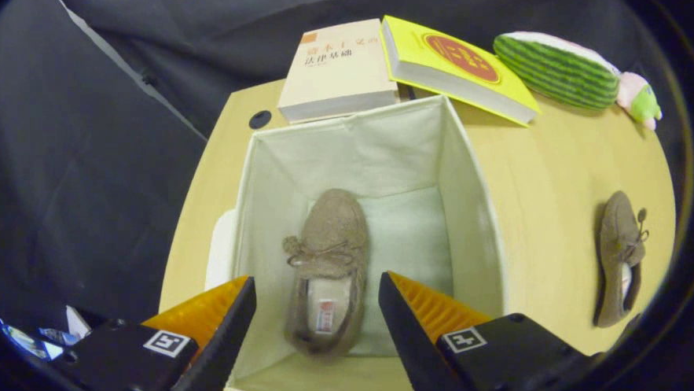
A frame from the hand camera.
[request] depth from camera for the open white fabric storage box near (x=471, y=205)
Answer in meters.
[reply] 0.189 meters
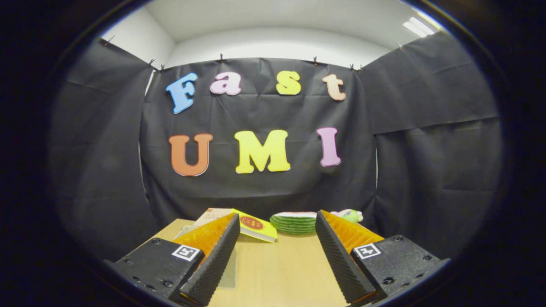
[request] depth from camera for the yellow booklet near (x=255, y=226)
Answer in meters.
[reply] 0.680 meters
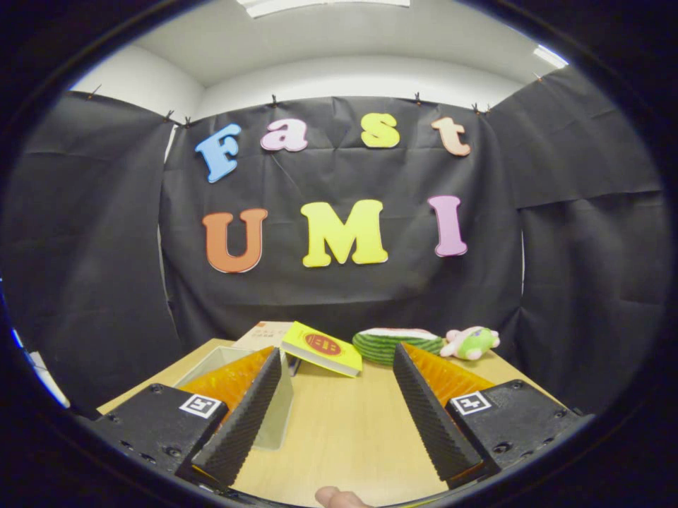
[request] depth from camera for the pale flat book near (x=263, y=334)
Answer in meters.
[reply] 0.729 meters
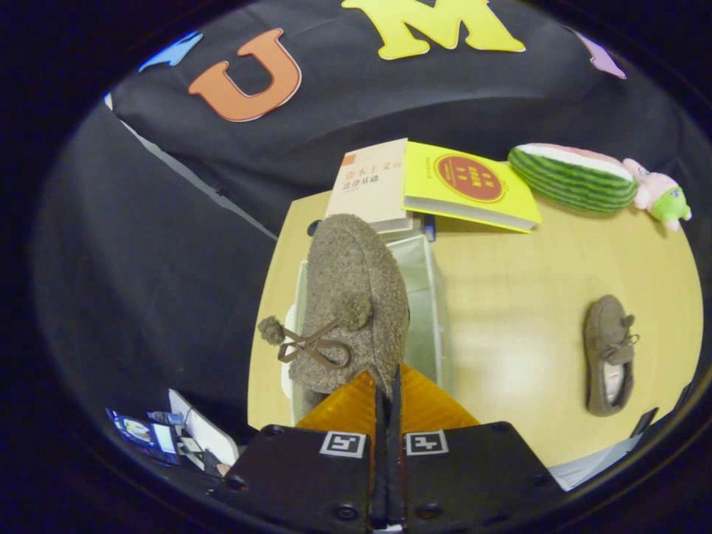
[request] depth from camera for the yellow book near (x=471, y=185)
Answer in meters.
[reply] 0.358 meters
